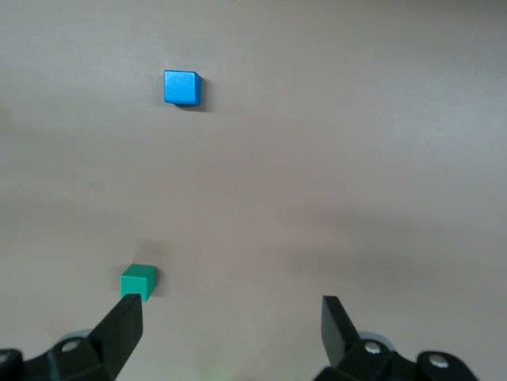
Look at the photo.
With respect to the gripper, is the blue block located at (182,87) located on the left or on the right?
left
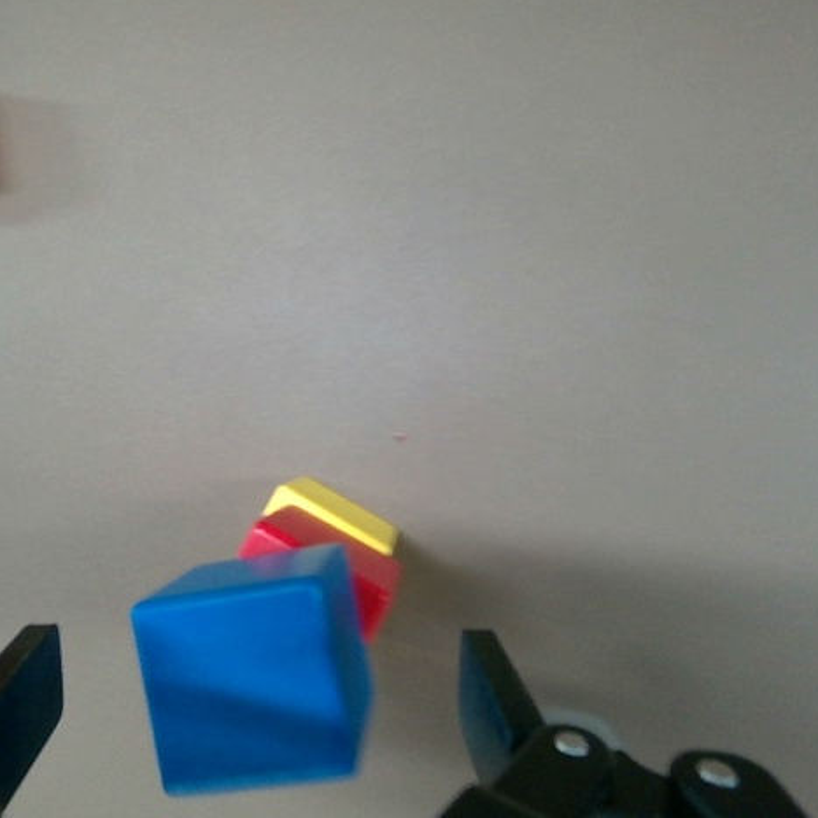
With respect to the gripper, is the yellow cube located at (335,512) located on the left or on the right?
right
